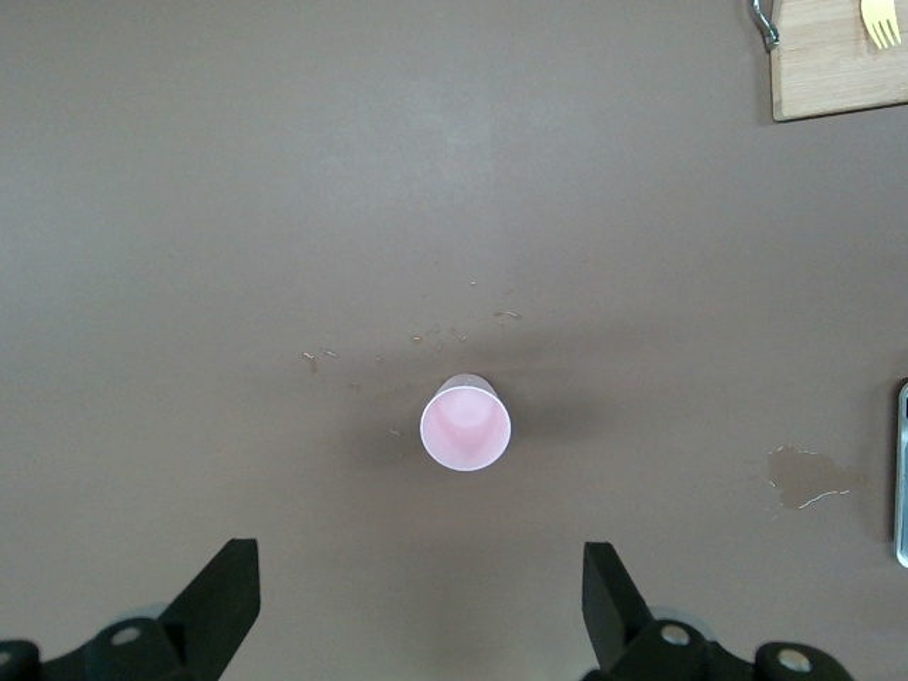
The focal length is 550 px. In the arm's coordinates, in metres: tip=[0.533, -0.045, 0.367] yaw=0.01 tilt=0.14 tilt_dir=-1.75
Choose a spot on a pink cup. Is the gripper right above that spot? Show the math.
Pink cup: pixel (464, 426)
Going straight down, the gripper lands at: (457, 322)
Error right in the picture ≈ 0.004 m
Error up in the picture ≈ -0.102 m
Picture right, in the arm's axes = (cos(yaw), sin(yaw)) = (cos(0.01), sin(0.01)) = (1.000, 0.010)
Picture up, in the arm's axes = (-sin(yaw), cos(yaw)) = (-0.010, 1.000)
Move = error right × picture right + error up × picture up = 0.004 × (1.000, 0.010) + (-0.102) × (-0.010, 1.000) = (0.005, -0.102) m
Target = tip + move = (0.533, -0.045) + (0.005, -0.102) = (0.538, -0.147) m
Length of the move = √(0.005² + (-0.102)²) = 0.102 m
Lined up (within 0.02 m)? 0.102 ≥ 0.02, so no
